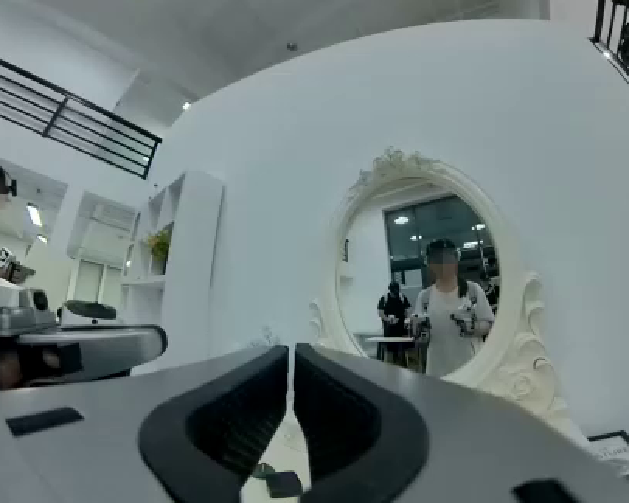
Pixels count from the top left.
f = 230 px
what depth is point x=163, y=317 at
Around 36.4 in.

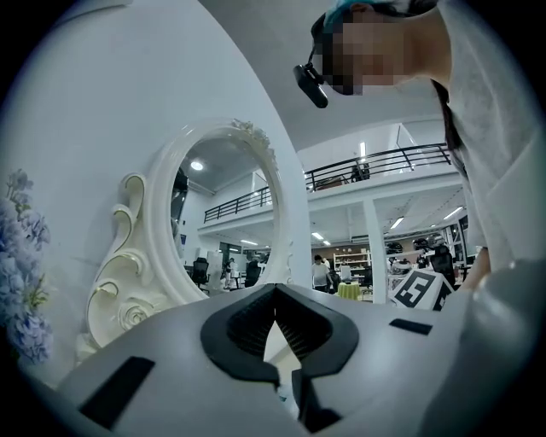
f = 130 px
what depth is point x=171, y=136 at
Around 8.3 in.

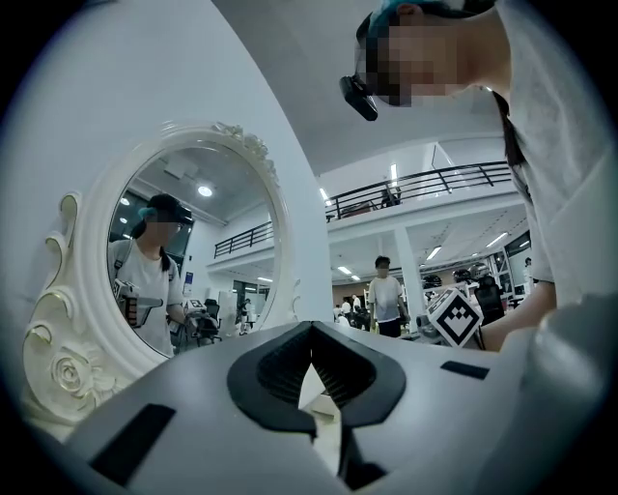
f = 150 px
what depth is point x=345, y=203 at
Around 144.4 in.

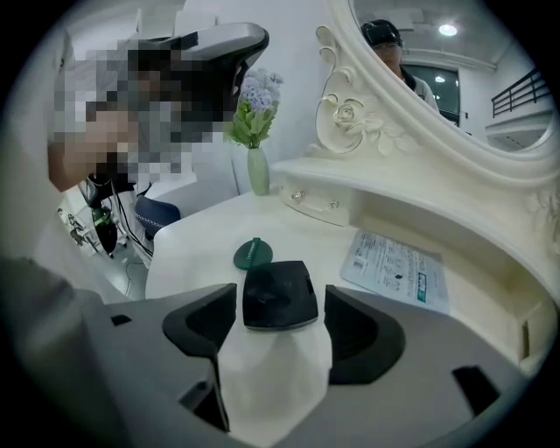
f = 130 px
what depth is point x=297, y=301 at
Around 4.3 in.

